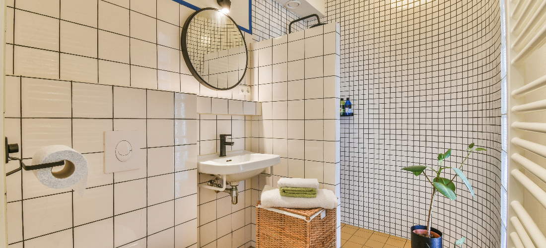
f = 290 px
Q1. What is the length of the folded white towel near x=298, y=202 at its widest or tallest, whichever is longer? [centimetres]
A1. At its longest, the folded white towel near x=298, y=202 measures roughly 37 cm.

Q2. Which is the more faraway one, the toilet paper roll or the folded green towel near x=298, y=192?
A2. In terms of distance to the camera, between the toilet paper roll and the folded green towel near x=298, y=192 the larger belongs to the folded green towel.

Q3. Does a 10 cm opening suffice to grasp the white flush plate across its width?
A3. No

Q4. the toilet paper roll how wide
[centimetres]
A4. The width across the toilet paper roll works out to 11 cm.

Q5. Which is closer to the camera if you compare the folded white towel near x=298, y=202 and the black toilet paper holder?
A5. In the depth comparison of the folded white towel near x=298, y=202 and the black toilet paper holder, the closer one is the black toilet paper holder.

